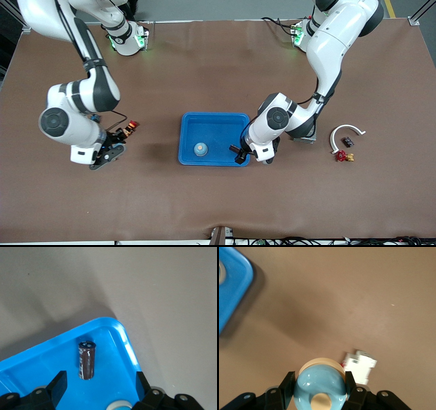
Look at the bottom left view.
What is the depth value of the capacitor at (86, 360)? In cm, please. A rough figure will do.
21
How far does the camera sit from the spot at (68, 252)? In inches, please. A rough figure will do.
7
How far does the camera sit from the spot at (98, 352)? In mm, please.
244
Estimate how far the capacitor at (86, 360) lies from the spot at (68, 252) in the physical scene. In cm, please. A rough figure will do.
16
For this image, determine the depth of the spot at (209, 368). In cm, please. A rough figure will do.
30
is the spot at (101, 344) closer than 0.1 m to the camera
nope
